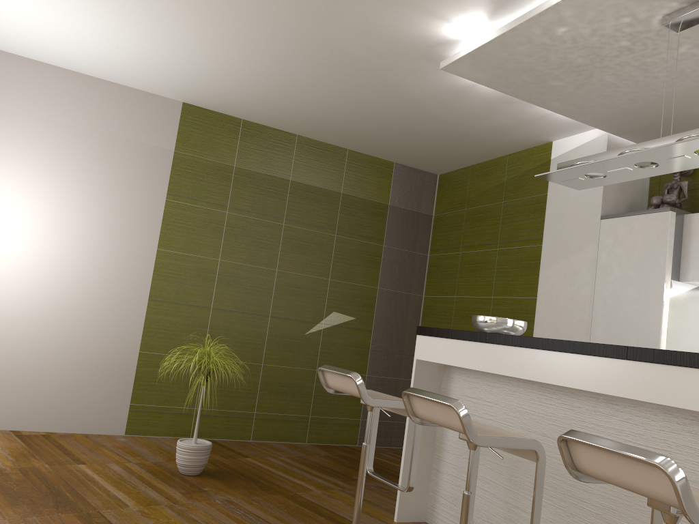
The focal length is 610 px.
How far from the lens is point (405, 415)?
318cm

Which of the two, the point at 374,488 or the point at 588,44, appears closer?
the point at 588,44

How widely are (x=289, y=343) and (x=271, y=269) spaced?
686 mm

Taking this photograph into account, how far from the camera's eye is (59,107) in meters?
4.66

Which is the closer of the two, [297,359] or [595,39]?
[595,39]

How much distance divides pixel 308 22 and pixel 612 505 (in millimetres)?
2881

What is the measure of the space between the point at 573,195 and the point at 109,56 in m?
3.53

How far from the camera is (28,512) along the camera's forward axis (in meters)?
2.85

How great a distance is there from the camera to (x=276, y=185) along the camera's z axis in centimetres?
541

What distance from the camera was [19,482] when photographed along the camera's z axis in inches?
129

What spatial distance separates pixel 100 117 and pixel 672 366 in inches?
171

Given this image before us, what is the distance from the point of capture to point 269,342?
5.33 m

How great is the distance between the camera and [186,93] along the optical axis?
4858 mm

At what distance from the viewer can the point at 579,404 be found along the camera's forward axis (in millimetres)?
2726

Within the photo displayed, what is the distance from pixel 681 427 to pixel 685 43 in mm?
1880

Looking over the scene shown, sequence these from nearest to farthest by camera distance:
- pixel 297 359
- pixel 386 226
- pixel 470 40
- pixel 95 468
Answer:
pixel 470 40 → pixel 95 468 → pixel 297 359 → pixel 386 226

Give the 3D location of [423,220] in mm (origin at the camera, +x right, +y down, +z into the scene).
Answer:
(746, -416, 6100)

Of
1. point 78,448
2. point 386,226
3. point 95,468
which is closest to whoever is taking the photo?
point 95,468

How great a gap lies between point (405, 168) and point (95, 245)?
297 centimetres

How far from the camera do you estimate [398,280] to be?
594cm

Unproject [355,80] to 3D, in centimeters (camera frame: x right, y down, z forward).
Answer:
(4, -125, 417)

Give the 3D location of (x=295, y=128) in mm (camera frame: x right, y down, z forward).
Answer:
(-481, -1183, 5366)

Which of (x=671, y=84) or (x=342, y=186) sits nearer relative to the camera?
(x=671, y=84)
